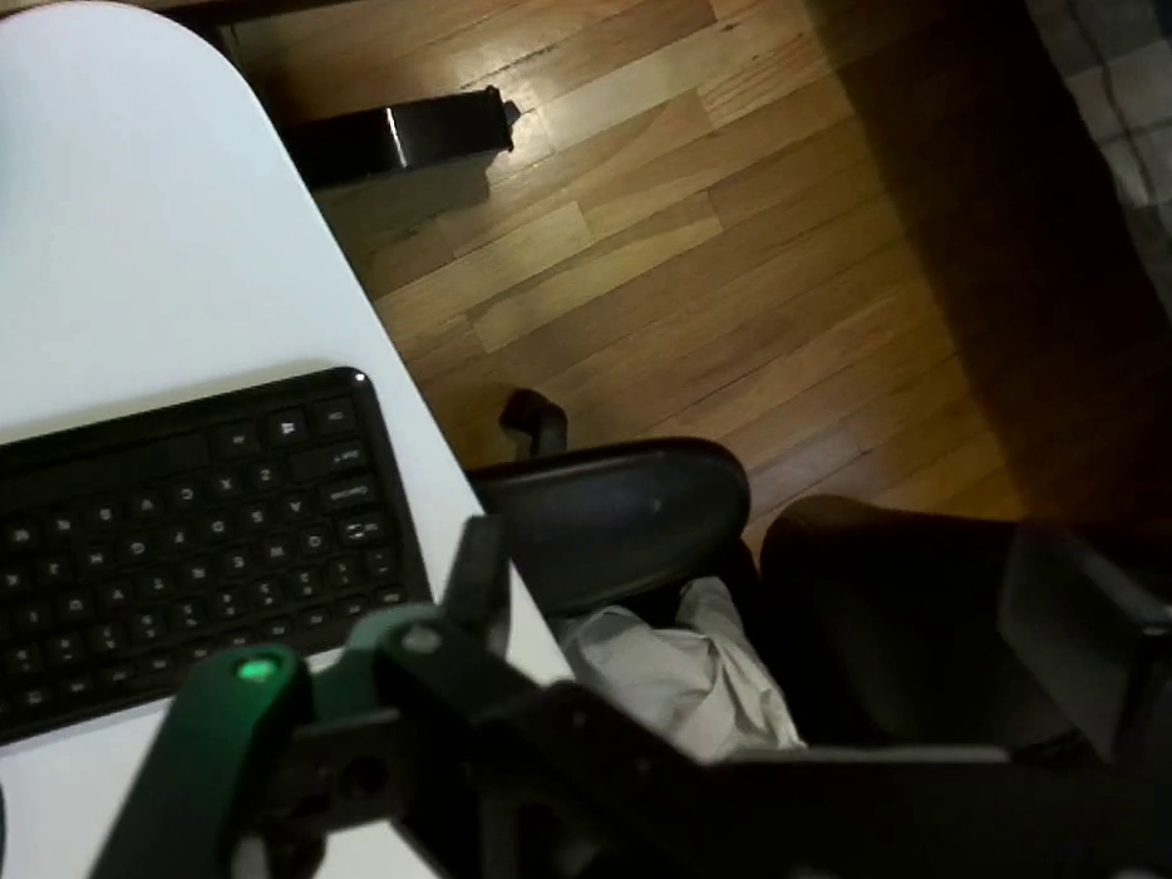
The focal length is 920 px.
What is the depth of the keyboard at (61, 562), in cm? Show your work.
Actual size ≈ 13.7 cm
Endpoints: (26, 439), (104, 713)
Apparent size = sqrt((104 - 26)^2 + (713 - 439)^2) = 285 px
Depth = focal length * actual size / apparent size = 920 * 13.7 / 285 = 44.2 cm
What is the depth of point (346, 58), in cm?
116.6
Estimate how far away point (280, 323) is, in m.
0.471
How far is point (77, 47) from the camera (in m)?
0.442
